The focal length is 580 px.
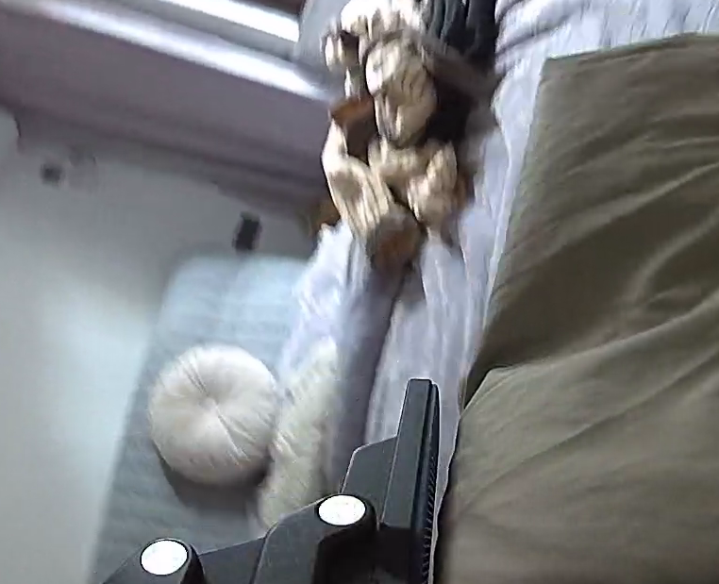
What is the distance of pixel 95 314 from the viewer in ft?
6.38

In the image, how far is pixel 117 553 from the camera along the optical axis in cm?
135.6

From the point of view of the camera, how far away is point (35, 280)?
190.1 cm

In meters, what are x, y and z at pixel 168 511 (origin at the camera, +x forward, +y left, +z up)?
(1.433, 0.528, -0.586)

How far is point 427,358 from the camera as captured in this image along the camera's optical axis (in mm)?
705

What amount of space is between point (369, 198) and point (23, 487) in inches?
58.27

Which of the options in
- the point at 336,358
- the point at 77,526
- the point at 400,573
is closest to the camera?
the point at 400,573

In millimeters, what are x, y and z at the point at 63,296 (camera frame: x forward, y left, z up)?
(1923, 1079, -33)

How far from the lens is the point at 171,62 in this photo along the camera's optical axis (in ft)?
5.94

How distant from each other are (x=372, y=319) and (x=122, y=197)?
5.308 feet

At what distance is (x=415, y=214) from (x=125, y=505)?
46.54 inches

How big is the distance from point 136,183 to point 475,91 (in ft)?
6.06

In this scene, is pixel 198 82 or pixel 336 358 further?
pixel 198 82

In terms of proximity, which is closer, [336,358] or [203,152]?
[336,358]

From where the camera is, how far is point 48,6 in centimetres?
166.9

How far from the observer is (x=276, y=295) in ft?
6.22

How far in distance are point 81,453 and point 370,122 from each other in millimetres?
1421

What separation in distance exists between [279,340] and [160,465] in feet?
1.73

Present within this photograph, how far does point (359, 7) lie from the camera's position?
969 millimetres

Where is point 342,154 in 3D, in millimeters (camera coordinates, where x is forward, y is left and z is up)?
(1057, 36, 252)

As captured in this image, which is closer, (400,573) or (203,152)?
(400,573)

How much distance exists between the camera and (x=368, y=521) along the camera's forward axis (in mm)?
80

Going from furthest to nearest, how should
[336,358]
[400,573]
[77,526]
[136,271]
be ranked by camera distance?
[136,271], [77,526], [336,358], [400,573]
